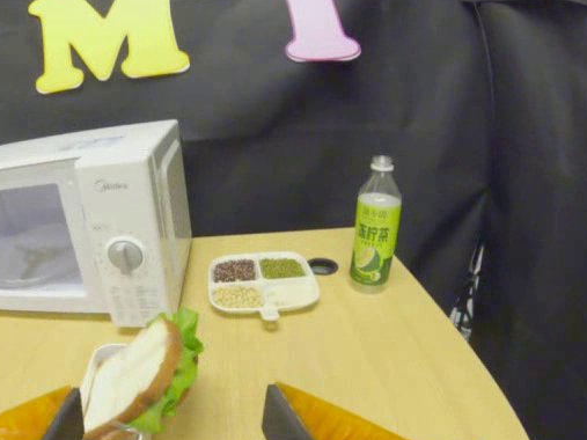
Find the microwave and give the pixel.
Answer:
(48, 217)

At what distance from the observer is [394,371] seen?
392 mm

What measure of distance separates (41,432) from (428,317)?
504mm

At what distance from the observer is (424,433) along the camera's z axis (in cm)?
30.3

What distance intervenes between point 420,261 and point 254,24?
0.756 meters

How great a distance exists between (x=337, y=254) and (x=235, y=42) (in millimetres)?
530

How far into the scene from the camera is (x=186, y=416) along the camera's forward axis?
306 mm

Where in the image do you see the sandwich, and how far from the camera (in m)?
(138,381), 0.239 m

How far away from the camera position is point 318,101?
30.96 inches

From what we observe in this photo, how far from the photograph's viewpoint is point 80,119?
2.282ft

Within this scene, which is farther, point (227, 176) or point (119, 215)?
point (227, 176)

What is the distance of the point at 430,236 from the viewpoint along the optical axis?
935 mm

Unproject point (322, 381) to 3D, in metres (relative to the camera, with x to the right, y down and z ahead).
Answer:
(0.043, 0.194, 0.373)

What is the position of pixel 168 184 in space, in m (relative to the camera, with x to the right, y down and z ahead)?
(-0.155, -0.052, 0.446)

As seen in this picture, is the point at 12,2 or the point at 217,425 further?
the point at 12,2

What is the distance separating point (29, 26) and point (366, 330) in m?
0.953

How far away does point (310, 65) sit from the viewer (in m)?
0.756

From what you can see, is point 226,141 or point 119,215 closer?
point 119,215

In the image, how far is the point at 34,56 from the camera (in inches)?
24.23
